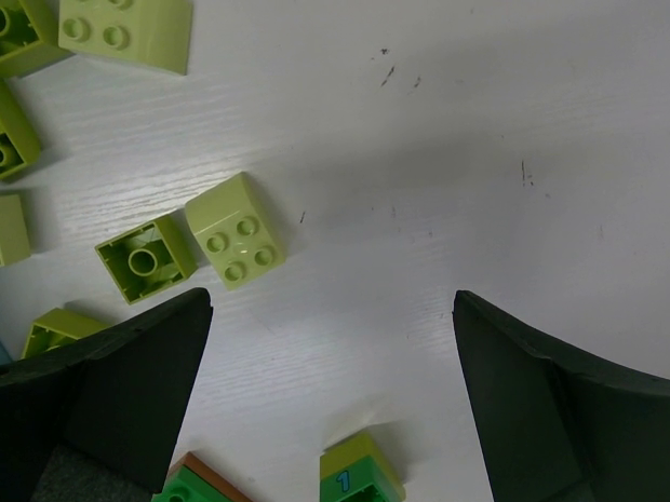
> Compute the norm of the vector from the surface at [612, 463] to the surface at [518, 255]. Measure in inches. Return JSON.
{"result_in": 7.0}
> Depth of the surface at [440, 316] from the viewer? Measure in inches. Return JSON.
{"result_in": 9.2}
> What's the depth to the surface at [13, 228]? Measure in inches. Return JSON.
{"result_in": 8.0}
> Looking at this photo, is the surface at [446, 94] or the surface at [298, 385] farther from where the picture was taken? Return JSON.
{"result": "surface at [298, 385]"}
